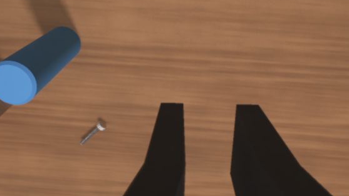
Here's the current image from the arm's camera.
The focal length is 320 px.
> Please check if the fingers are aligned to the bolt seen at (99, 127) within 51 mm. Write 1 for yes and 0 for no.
0
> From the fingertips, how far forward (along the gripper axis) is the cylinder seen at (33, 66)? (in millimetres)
67 mm
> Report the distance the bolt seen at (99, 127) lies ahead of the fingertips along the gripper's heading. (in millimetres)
128 mm
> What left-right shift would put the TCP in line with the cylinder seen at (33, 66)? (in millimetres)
81 mm to the left
